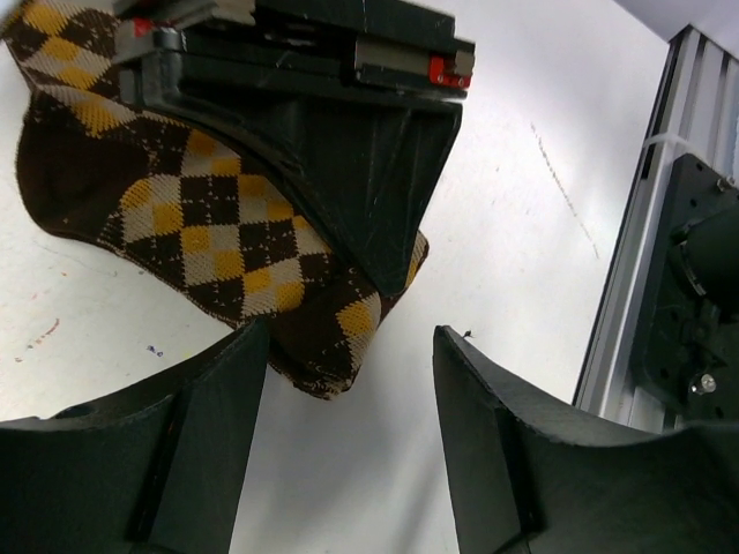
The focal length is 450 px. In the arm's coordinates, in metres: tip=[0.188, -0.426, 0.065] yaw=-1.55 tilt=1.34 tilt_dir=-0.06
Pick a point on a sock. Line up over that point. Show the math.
Sock: at (117, 178)
Where the gripper would land: (332, 351)
Error right in the image ~ -0.091 m
Error up in the image ~ 0.068 m
Image right, in the arm's axes = (cos(yaw), sin(yaw)) = (cos(-1.55), sin(-1.55)) = (0.021, -1.000)
Image up, in the arm's axes = (-sin(yaw), cos(yaw)) = (1.000, 0.021)
Move = error right * image right + error up * image up = -0.091 * (0.021, -1.000) + 0.068 * (1.000, 0.021) = (0.066, 0.092) m
Goal = tip + move = (0.188, -0.426) + (0.066, 0.092) = (0.254, -0.334) m
Distance to move = sqrt(0.066**2 + 0.092**2) = 0.113 m
Lined up to begin with (within 0.02 m)? 0.113 >= 0.02, so no
